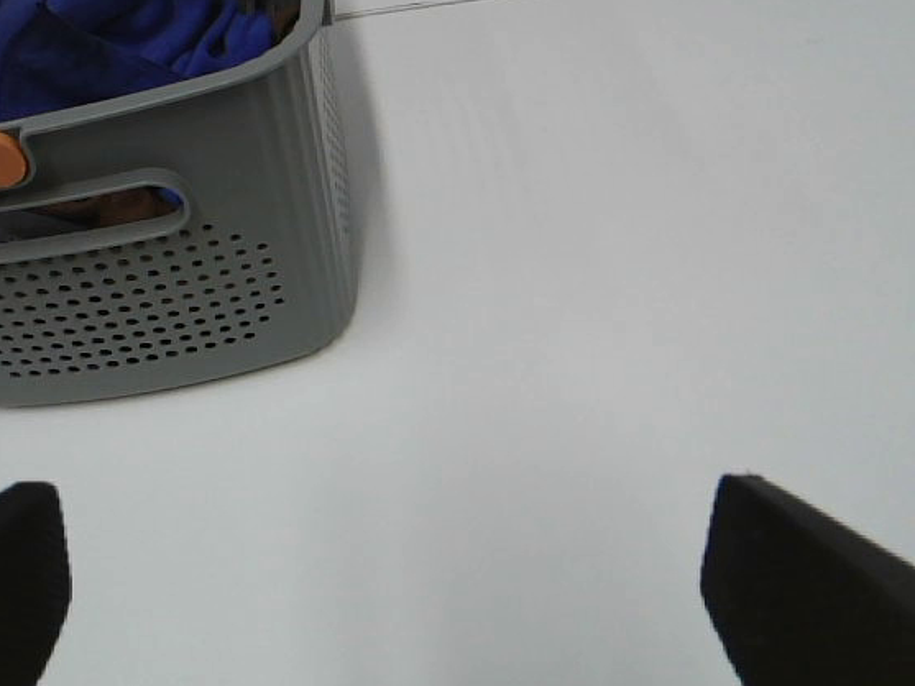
Projected onto the approach axis, the distance from the fingertips to the grey perforated basket seen at (x=142, y=296) comes to 27 cm.
In the left-right direction, the grey perforated basket seen at (x=142, y=296) is displaced from the claw by 11 cm to the left.
